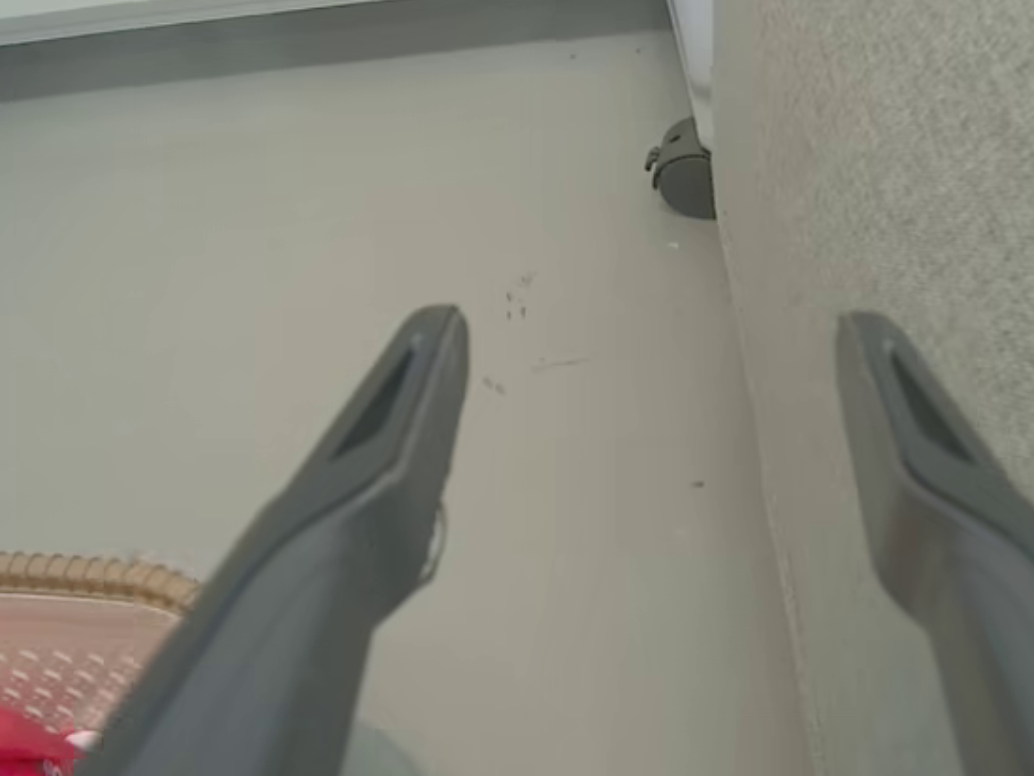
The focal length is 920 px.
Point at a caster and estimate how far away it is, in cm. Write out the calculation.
Pixel: (678, 164)
Edge pixels: (665, 136), (706, 219)
Apparent span = √((706 − 665)² + (219 − 136)²) = 93 px
Real span ≈ 5.5 cm
Distance from the camera = focal length × real span / apparent span = 920 × 5.5 / 93 = 54.4 cm
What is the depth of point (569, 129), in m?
0.626
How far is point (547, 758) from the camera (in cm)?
37.3
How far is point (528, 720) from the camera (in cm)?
38.3
